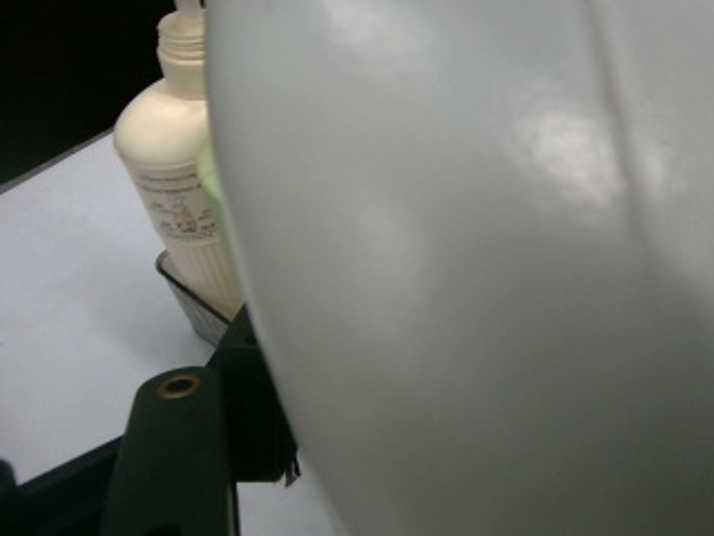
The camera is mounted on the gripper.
Prompt: From where this photo was taken, how far away is pixel (x=130, y=266) (inches)?
Response: roughly 16.0 inches

Prompt: From where this photo was taken, how far away is pixel (x=177, y=284) (inches)?
Response: roughly 11.8 inches

Prompt: From where this photo was taken, how far away is pixel (x=103, y=311) (inches)?
Response: roughly 15.0 inches

